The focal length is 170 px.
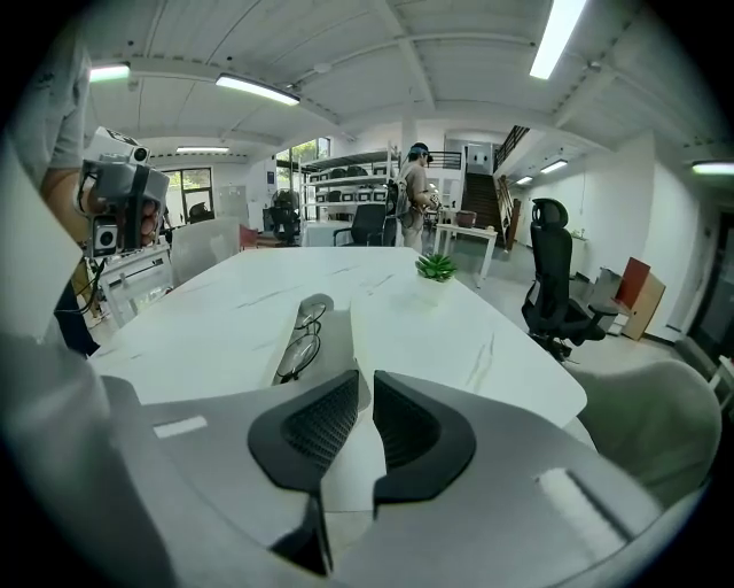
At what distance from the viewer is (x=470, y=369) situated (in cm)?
16.3

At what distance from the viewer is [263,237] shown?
17.003 feet

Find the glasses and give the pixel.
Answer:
[297,351]

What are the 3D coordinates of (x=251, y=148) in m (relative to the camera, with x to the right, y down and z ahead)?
(-3.265, -3.906, 3.568)

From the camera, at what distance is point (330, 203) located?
314.5 centimetres

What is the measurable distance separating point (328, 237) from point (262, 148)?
417.9cm

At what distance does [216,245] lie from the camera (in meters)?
0.75

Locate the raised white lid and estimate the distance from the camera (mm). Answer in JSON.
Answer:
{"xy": [361, 347], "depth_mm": 197}

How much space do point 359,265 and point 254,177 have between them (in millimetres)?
6968

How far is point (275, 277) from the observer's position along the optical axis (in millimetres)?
381

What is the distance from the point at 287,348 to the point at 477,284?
2.68m

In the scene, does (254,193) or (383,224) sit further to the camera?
(254,193)

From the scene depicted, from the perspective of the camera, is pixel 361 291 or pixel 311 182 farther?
pixel 311 182

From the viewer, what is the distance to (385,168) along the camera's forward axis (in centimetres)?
257.3

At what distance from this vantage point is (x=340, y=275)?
40.2 cm

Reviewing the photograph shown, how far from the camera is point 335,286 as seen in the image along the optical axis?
34.8 cm

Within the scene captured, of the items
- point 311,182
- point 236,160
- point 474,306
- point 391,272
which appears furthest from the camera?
point 236,160

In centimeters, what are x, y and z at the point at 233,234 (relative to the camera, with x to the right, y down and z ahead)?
(-73.1, -28.3, 78.8)

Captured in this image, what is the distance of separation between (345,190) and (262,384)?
11.729ft
